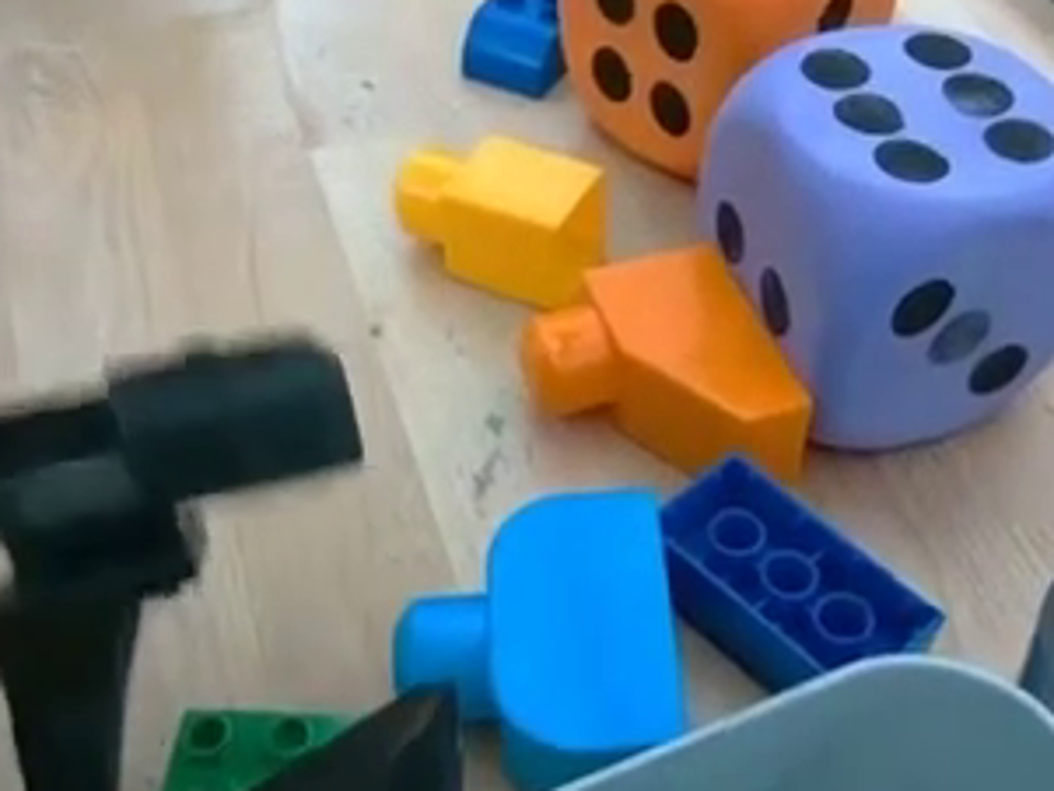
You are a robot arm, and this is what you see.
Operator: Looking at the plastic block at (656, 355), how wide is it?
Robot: 2.5 in
